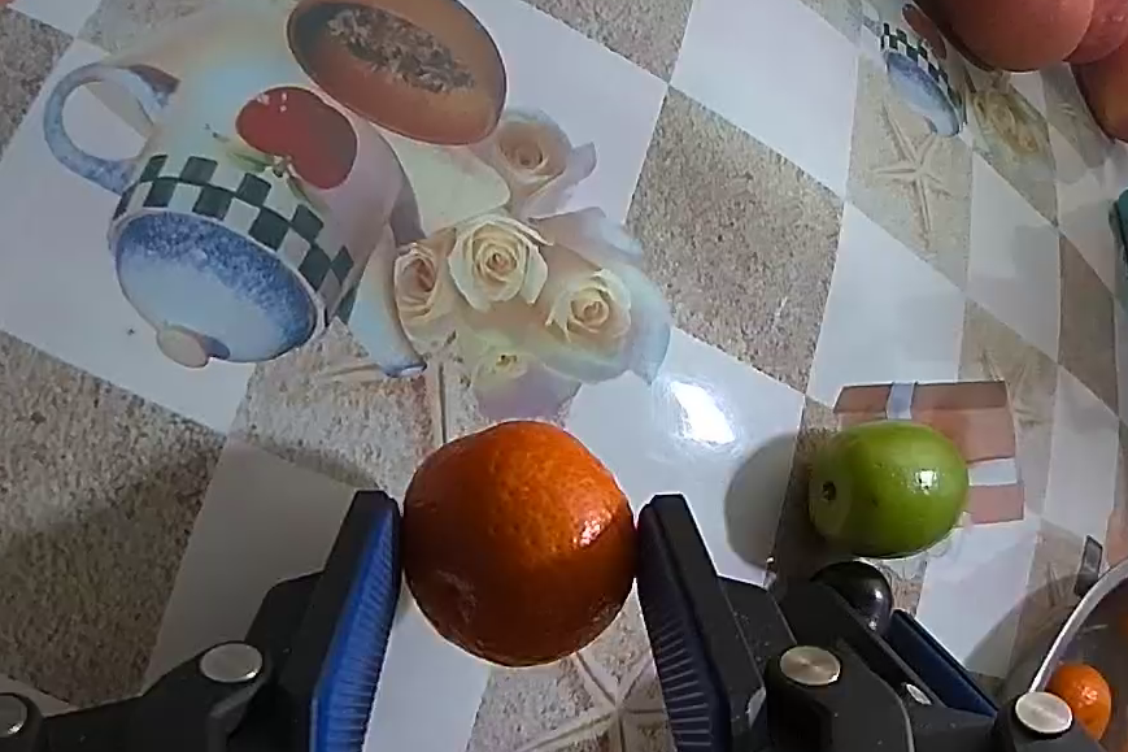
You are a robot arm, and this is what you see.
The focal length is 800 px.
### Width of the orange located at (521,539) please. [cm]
~3.5 centimetres.

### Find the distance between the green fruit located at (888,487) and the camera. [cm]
~17.1 centimetres.

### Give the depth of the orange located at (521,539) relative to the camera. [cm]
~10.8 centimetres.

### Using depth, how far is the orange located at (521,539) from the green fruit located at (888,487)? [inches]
~4.3 inches.

